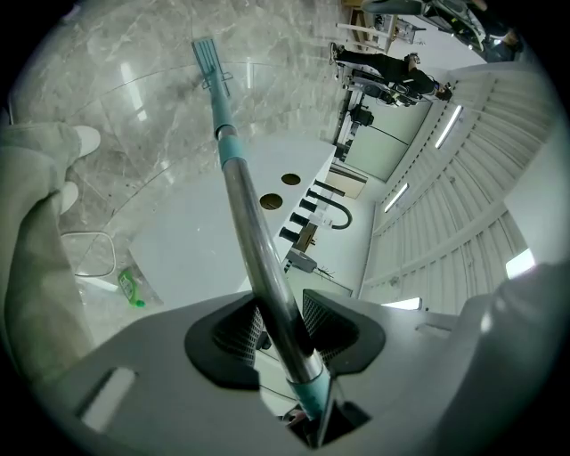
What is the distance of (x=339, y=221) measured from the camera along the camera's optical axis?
4.470m

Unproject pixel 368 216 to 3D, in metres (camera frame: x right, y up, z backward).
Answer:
(3.199, 0.358, -4.687)

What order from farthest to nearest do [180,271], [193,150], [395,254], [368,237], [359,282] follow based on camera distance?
[368,237] → [359,282] → [395,254] → [193,150] → [180,271]

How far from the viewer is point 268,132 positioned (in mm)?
985

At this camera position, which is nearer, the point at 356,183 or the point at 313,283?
the point at 313,283

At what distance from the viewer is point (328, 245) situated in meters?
4.009

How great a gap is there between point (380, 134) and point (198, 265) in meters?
5.616

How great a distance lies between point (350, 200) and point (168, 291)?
568.8 centimetres

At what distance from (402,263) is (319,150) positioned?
10.216 ft

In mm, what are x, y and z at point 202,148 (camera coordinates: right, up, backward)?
(-423, 401, -572)

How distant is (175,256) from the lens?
40.9 cm

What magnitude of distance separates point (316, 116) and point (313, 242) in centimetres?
322.1

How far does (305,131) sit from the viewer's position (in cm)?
163.4

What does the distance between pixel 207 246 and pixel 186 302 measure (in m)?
0.207

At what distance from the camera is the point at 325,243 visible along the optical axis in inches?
158.67

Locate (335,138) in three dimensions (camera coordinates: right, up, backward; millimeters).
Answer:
(1801, 3148, -4157)

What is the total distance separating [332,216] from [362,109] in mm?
3631

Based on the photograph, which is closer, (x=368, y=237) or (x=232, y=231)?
(x=232, y=231)

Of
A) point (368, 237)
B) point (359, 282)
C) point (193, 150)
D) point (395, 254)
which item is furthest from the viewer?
point (368, 237)

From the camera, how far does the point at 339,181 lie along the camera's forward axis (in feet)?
16.044

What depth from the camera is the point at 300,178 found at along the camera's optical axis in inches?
27.85

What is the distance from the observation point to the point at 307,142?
3.208 ft

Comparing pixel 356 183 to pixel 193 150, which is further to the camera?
pixel 356 183
